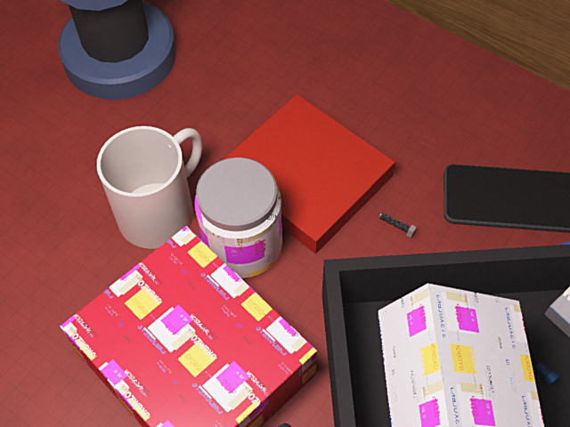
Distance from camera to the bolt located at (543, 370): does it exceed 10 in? yes
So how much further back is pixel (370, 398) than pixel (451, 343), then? Around 4.5 in deeper.
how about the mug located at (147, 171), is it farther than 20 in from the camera yes
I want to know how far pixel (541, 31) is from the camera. Approximately 78.5 in.
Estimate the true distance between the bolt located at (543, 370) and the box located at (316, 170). Roughly 11.6 in in a straight line.
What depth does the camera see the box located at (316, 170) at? It's about 33.5 in away.
